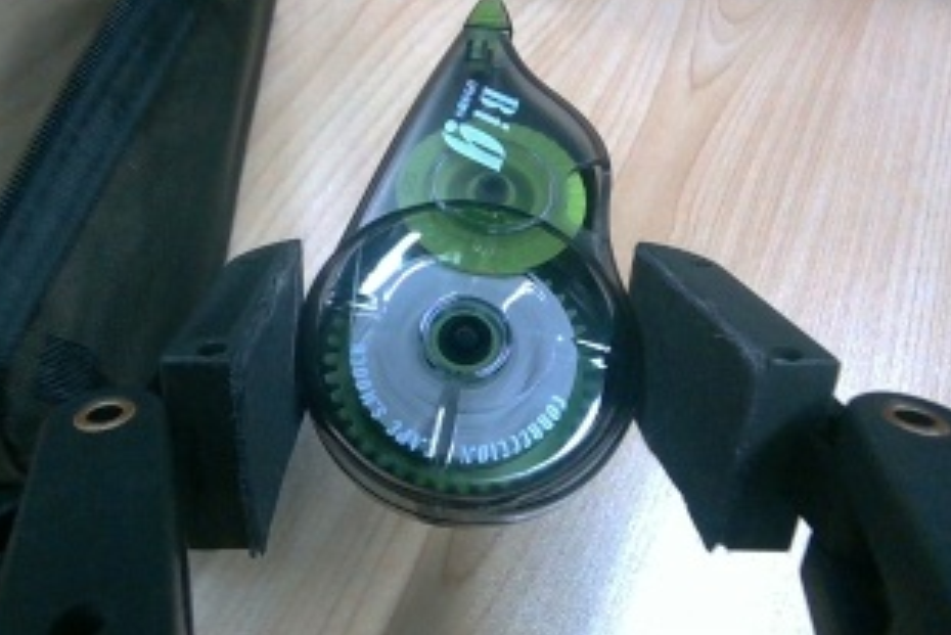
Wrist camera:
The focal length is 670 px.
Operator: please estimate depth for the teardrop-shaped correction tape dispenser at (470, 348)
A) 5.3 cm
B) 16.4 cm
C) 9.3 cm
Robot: C) 9.3 cm
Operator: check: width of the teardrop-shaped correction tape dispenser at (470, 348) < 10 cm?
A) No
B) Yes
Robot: B) Yes
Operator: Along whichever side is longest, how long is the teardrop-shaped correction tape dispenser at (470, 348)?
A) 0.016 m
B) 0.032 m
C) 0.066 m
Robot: C) 0.066 m
